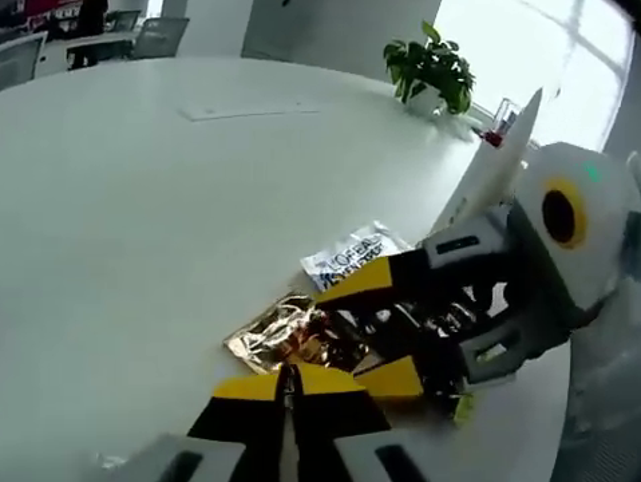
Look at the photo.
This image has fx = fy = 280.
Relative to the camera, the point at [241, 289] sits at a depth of 16.9 cm.
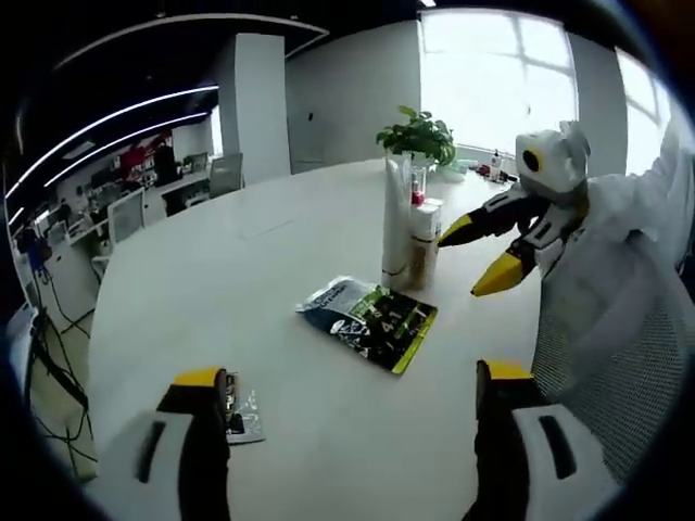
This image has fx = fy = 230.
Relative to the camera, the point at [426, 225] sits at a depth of 27.3 cm.
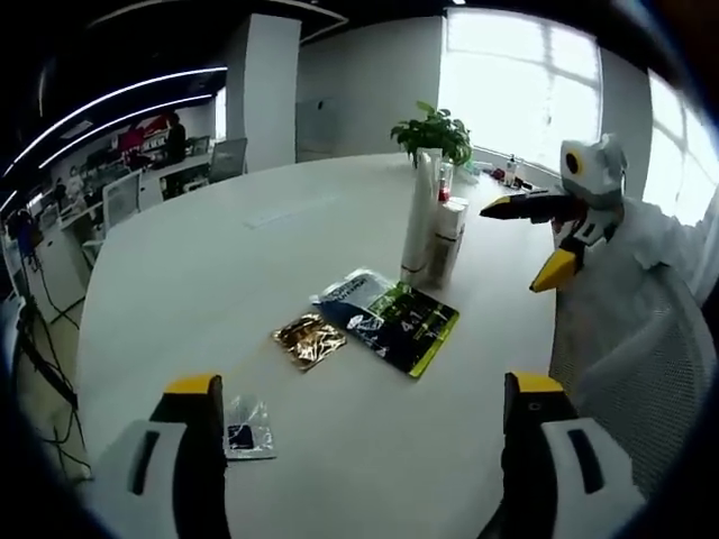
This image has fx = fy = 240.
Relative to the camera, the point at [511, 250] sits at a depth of 44.2 cm.
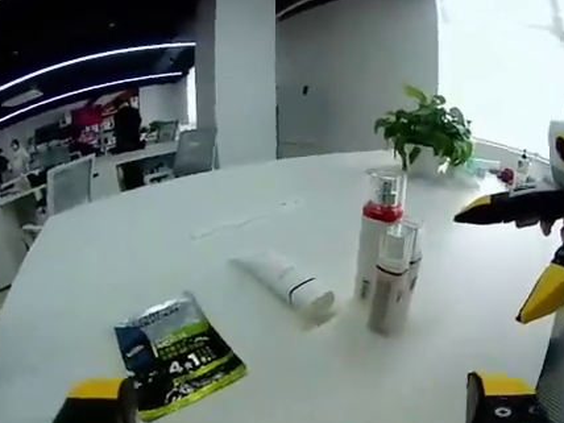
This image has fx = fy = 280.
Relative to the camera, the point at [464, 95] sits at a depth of 191.2 cm.
